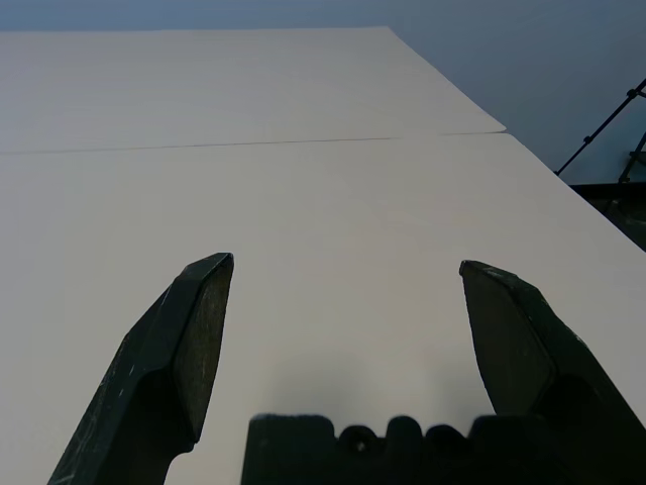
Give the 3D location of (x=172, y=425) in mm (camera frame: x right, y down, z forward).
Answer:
(-27, 35, 74)

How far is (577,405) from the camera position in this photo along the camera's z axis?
0.237 ft

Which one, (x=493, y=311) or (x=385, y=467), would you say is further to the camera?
(x=493, y=311)

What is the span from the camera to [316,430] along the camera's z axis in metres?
0.061

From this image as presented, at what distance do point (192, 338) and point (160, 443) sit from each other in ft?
0.063

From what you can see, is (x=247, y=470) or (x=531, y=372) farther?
(x=531, y=372)

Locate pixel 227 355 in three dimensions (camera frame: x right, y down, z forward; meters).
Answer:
(-0.043, 0.054, 0.190)

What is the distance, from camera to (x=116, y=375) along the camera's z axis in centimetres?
6.6

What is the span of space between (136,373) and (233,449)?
11.0 cm

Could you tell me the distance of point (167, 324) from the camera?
3.02 inches

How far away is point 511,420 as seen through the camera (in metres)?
0.062

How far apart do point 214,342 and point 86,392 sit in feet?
0.400

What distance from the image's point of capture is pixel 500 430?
0.061 metres

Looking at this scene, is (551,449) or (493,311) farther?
(493,311)

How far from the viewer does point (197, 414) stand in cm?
8.1

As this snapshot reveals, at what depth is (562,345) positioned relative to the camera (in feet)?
0.257

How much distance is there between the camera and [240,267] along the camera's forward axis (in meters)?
0.237

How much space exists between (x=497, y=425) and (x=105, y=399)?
0.062 m

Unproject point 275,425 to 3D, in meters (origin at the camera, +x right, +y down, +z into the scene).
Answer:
(-0.007, 0.029, 0.061)

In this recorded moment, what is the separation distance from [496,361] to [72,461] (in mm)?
88

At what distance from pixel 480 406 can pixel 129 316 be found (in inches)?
6.99
